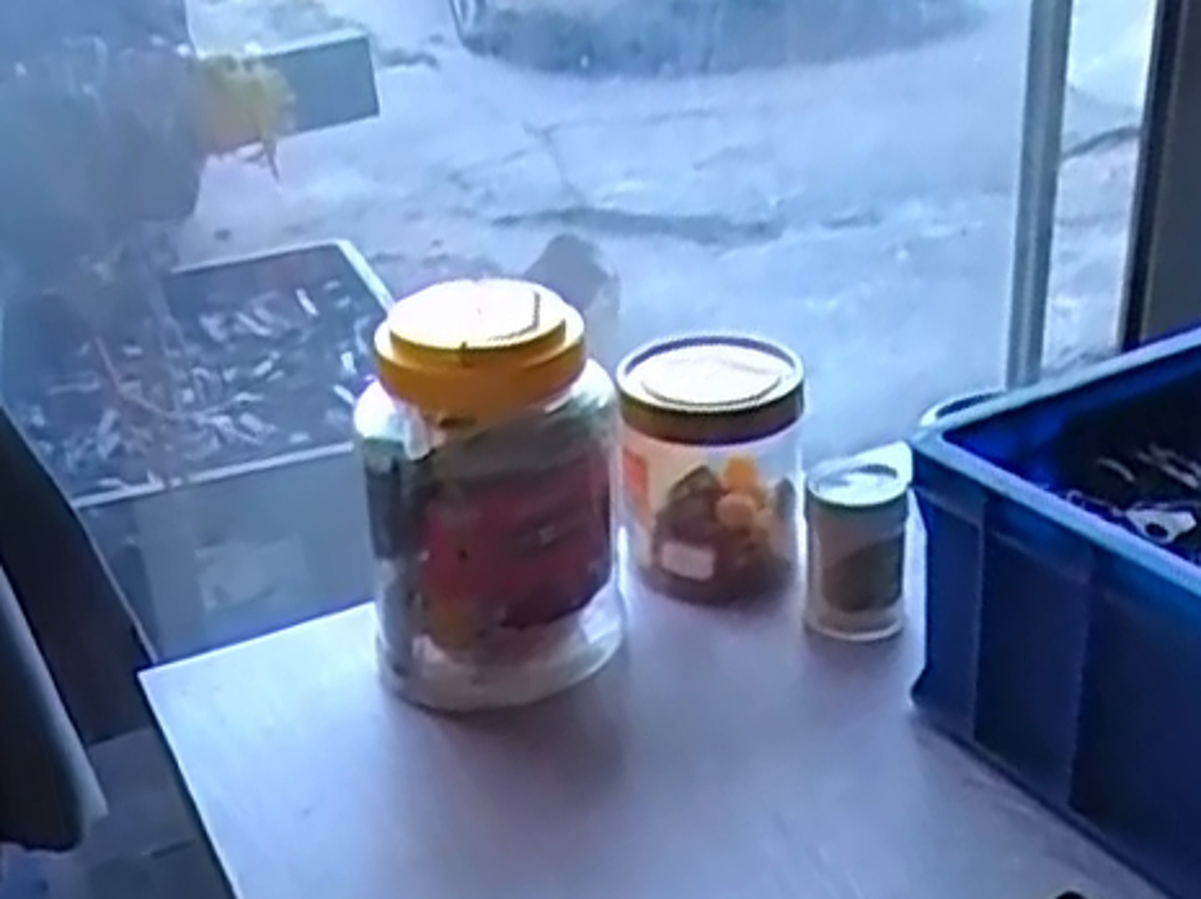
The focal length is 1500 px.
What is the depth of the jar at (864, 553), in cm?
68.4
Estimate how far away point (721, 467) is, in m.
0.69
